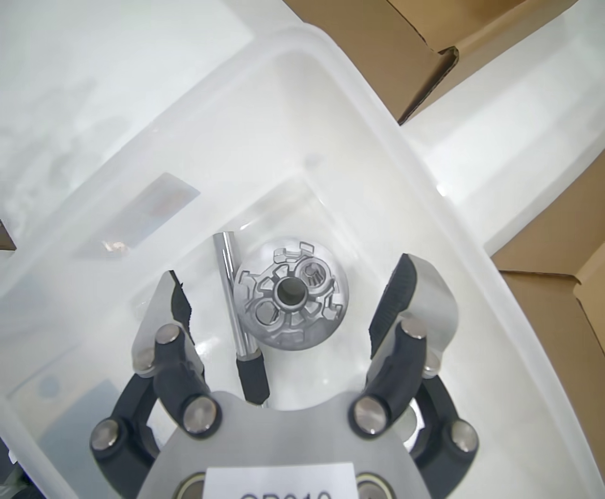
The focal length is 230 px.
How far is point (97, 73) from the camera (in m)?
0.176
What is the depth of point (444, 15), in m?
0.159
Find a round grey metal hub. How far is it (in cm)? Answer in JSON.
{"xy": [290, 290], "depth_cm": 10.5}
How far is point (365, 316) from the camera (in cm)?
17.2
